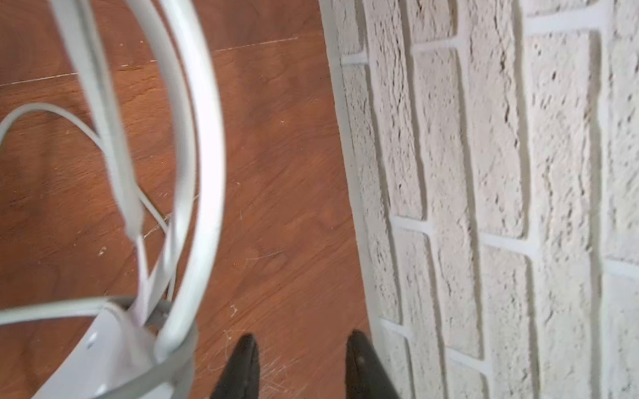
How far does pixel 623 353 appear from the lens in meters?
0.32

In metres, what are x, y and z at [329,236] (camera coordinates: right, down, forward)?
(0.009, 0.033, 0.389)

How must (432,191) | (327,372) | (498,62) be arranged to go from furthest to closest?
(327,372) > (432,191) > (498,62)

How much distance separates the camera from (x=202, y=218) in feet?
0.32

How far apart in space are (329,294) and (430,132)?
0.604ft

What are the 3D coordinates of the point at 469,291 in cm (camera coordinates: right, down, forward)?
(15.1, 8.4, 40.1)

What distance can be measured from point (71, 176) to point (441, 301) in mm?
371

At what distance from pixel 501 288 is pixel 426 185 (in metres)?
0.11

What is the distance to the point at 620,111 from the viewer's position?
0.847ft

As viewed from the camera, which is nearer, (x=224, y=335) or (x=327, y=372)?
(x=224, y=335)

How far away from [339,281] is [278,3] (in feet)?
0.87

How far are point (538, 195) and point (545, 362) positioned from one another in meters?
0.15

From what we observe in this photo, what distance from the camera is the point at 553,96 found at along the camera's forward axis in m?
0.28

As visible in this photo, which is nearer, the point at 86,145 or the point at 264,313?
the point at 86,145

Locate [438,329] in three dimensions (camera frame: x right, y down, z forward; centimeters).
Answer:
(13.2, 13.3, 44.9)

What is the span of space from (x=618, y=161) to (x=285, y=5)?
278mm

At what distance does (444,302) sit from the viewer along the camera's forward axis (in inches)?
16.83

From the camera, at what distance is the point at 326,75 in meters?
0.35

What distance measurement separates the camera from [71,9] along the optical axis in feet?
0.22

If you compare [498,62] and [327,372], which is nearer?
[498,62]

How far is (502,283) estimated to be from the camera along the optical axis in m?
0.37

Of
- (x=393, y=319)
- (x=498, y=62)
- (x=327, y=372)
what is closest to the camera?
(x=498, y=62)

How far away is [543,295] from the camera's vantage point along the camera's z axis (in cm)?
35.0
